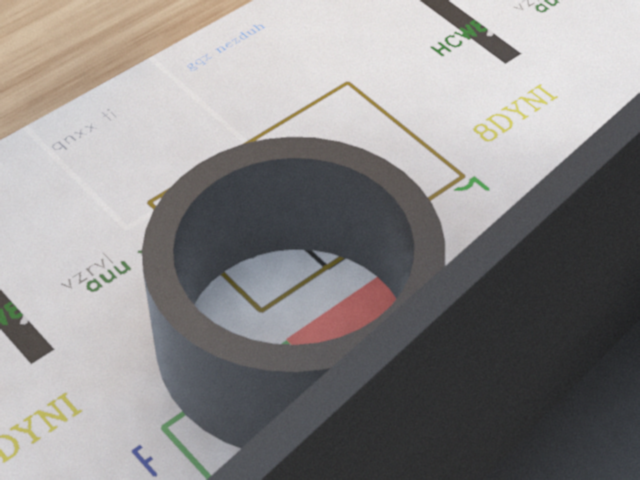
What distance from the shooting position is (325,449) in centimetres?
34.2

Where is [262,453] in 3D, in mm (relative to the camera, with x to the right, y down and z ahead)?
(-13, 48, 327)

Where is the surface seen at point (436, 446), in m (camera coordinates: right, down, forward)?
(0.032, 0.057, 0.404)

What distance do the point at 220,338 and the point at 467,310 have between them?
9.9 cm

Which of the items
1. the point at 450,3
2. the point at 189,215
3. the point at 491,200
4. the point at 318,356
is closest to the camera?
the point at 318,356

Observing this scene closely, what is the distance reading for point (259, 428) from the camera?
454mm

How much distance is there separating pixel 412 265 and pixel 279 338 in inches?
2.23

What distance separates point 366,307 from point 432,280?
0.480 feet

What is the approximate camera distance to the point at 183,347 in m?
0.442

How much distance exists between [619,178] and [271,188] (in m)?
0.137

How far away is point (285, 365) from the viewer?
43.0 centimetres

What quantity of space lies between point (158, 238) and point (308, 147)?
61 mm

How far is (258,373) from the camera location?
0.431 meters

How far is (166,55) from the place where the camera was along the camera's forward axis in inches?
23.03

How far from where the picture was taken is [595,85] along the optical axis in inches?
22.55

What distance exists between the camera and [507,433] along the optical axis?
44.9 cm

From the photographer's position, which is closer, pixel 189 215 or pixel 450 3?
pixel 189 215

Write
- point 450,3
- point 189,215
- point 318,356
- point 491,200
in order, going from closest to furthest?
point 318,356, point 189,215, point 491,200, point 450,3

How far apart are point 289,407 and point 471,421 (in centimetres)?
9.6

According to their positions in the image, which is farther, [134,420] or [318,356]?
[134,420]

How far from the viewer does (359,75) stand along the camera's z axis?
577mm

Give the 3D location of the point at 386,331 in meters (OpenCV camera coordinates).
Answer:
(0.016, 0.022, 0.348)
